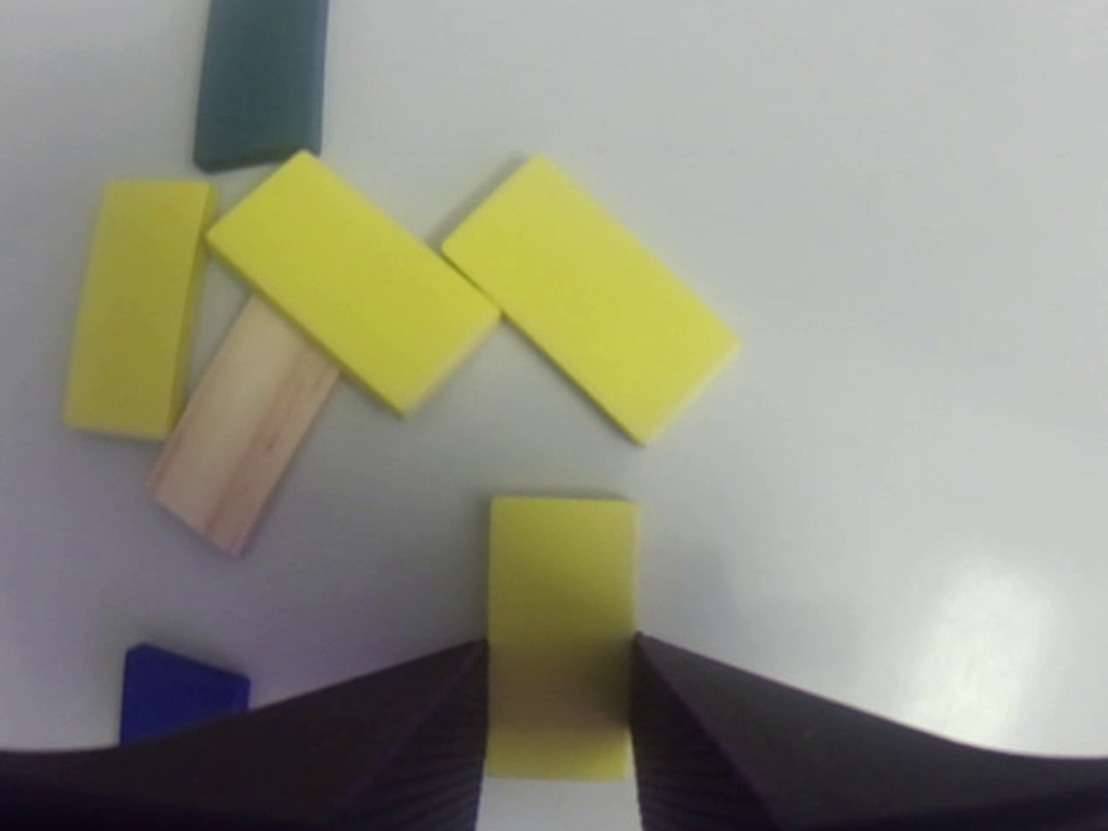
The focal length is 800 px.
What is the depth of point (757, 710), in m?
0.09
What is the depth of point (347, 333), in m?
0.11
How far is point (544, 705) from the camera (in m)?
0.13
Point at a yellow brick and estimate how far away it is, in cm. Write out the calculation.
Location: (364, 288)
Edge pixels: (304, 330), (397, 227)
Apparent size = √((397 − 304)² + (330 − 227)²) = 139 px
Physical size ≈ 2.0 cm
Distance from the camera = focal length × physical size ÷ apparent size = 800 × 2.0 ÷ 139 = 11.5 cm
